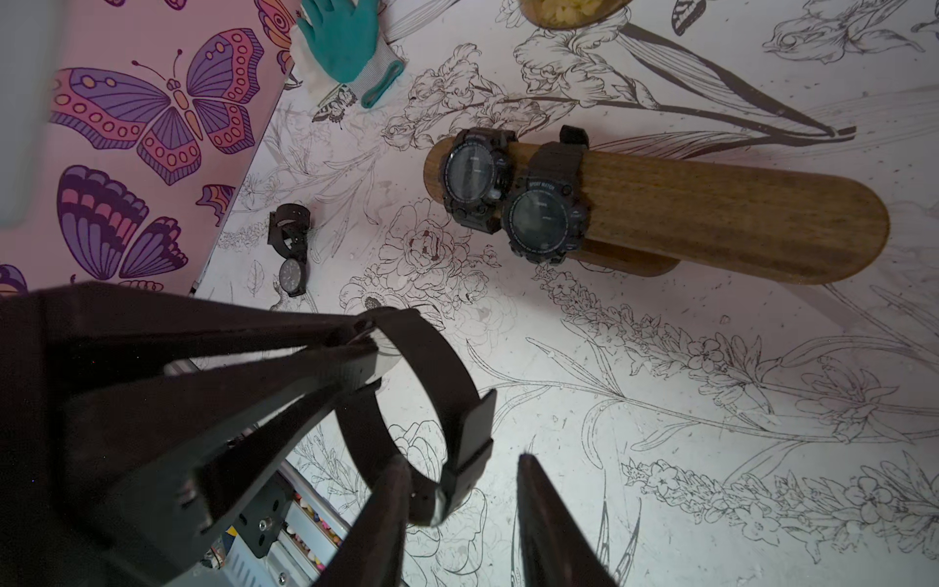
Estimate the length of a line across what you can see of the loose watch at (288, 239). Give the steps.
Physical size: about 10.2 cm
Opposite edges: (286, 292), (290, 203)
Size in pixels = sqrt((290 - 286)^2 + (292 - 203)^2) = 89 px
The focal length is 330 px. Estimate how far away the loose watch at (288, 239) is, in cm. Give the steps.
Depth = focal length * physical size / size in pixels = 330 * 10.2 / 89 = 37.8 cm
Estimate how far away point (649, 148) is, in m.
0.274
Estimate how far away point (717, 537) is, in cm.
21.0
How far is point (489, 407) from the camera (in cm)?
11.2
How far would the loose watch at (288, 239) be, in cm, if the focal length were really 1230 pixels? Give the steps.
Depth = focal length * physical size / size in pixels = 1230 * 10.2 / 89 = 141.0 cm
